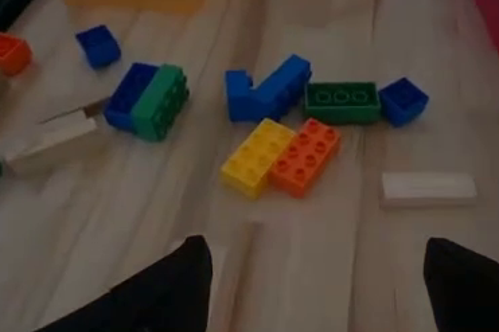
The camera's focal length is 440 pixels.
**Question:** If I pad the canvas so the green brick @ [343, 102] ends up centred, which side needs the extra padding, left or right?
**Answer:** Right

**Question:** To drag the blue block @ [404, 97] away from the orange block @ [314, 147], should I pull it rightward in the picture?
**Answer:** Yes

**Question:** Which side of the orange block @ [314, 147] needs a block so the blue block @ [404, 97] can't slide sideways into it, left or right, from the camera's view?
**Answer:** Right

